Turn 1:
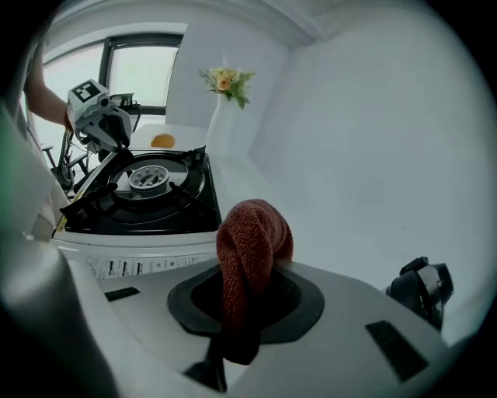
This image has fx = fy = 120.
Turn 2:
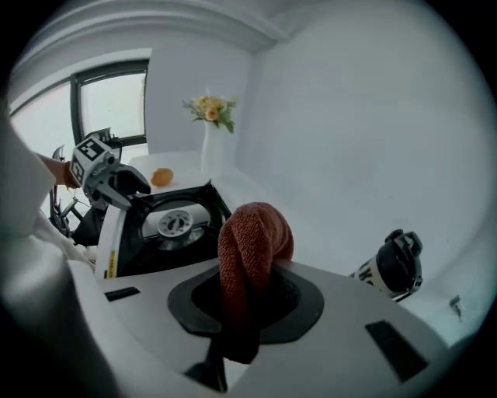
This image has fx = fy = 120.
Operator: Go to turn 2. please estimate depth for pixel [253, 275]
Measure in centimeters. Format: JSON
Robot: {"estimate_cm": 6.7}
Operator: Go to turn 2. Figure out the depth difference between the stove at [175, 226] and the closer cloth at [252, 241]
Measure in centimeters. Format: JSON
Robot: {"estimate_cm": 12.2}
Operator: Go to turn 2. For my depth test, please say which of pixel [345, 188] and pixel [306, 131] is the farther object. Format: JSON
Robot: {"estimate": "pixel [306, 131]"}
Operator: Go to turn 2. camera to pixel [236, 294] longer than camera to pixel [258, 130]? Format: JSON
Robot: {"estimate": false}
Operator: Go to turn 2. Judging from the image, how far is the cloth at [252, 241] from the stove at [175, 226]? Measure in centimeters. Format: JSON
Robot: {"estimate_cm": 18.4}
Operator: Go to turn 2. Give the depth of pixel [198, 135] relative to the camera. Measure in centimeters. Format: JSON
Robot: {"estimate_cm": 107.8}
